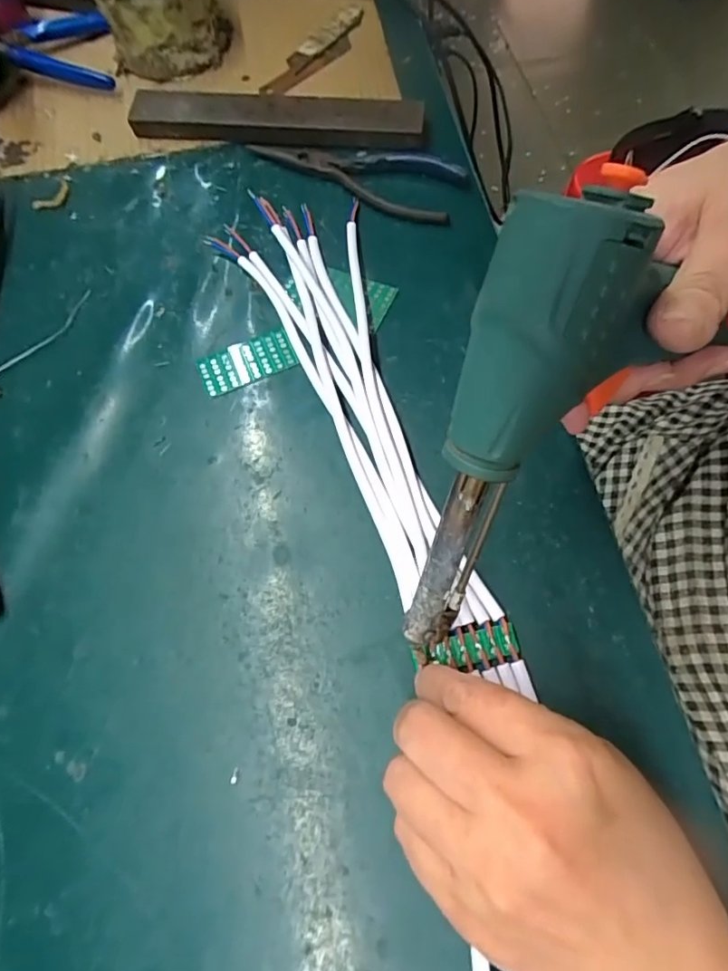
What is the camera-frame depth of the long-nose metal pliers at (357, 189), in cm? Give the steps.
Edge pixels: (267, 147), (445, 226)
Actual span parallel to the image plane ≈ 13.4 cm
Apparent span = √((445 - 267)² + (226 - 147)²) = 195 px
Focal length ≈ 540 px
Distance = focal length × actual span / apparent span = 540 × 13.4 / 195 = 37.1 cm
